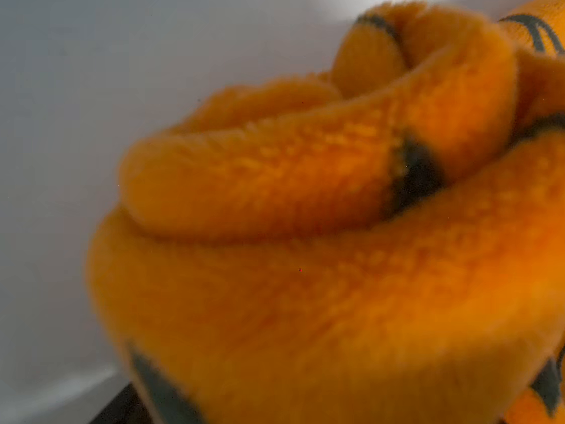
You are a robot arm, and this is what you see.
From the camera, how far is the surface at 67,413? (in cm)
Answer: That's 9.7 centimetres.
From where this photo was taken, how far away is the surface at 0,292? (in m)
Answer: I'd estimate 0.085 metres.
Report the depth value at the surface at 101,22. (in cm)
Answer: Depth: 8.2 centimetres.
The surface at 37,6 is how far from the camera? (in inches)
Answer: The surface at 37,6 sits about 3.0 inches away.
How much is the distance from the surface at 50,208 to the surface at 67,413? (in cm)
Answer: Around 5.2 centimetres.
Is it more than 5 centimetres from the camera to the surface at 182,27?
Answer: yep
